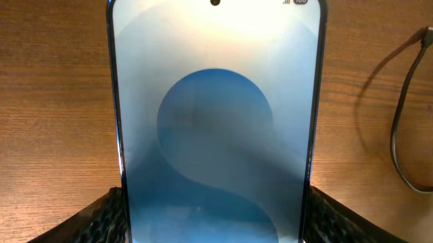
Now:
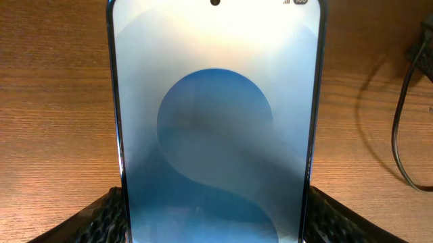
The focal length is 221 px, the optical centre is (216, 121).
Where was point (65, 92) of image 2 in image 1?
[62, 90]
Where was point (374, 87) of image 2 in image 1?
[374, 85]
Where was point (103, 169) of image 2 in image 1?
[101, 168]
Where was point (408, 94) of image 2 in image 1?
[409, 92]
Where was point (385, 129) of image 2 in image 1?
[384, 127]
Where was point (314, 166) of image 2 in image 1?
[313, 164]
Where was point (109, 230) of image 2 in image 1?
on the gripper
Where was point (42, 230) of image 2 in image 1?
[40, 229]
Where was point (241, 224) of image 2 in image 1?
[240, 223]
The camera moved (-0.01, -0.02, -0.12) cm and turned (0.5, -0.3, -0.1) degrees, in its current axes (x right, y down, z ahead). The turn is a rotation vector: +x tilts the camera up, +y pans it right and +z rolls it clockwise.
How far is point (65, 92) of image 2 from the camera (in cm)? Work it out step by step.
Match in image 1: (62, 90)
Lens distortion: small
Without the rotation = (62, 90) rotated by (-0.5, 0.3, 0.1) degrees = (64, 92)
Shift in x = 64 - 65 = -1 px, too small to triangulate
Depth ≈ 19.2 cm
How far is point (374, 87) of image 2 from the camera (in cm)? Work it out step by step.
Match in image 1: (374, 85)
Lens distortion: small
Without the rotation = (374, 85) rotated by (-0.5, 0.3, 0.1) degrees = (376, 87)
Shift in x = 376 - 374 = 2 px, too small to triangulate
Depth ≈ 25.2 cm
